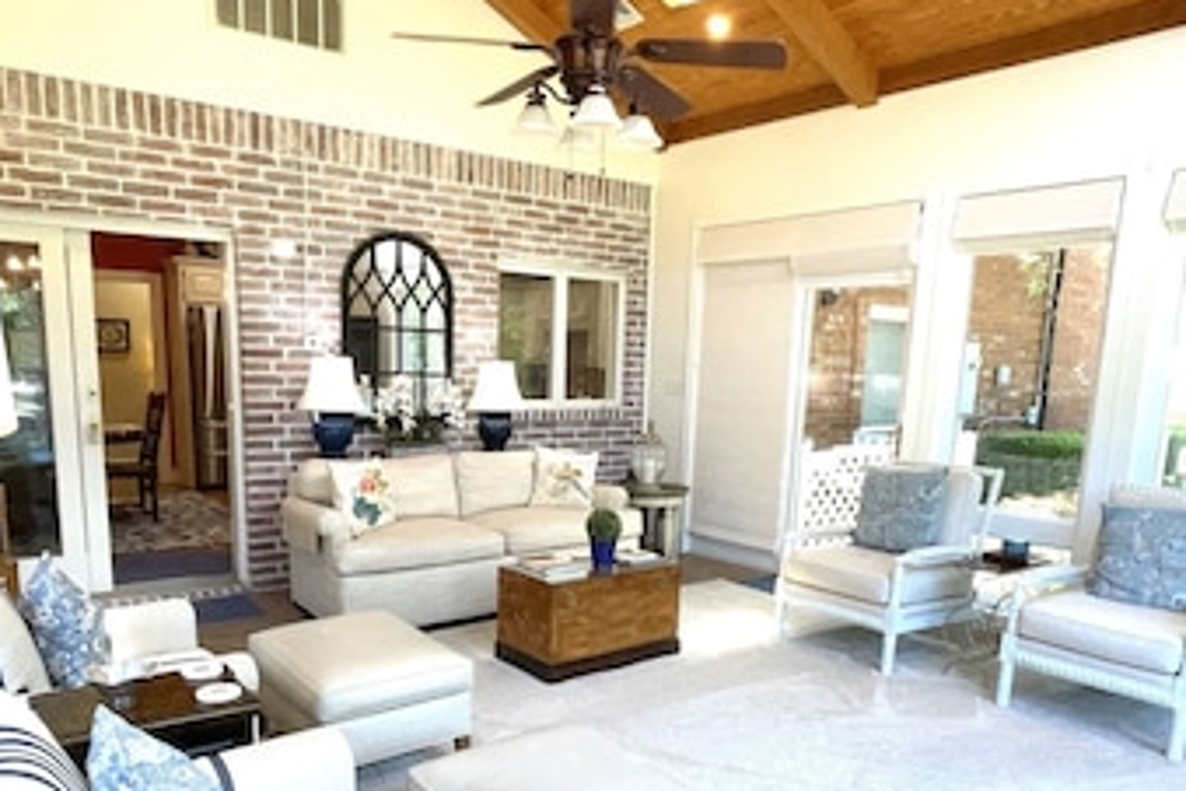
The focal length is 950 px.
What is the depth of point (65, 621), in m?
2.639
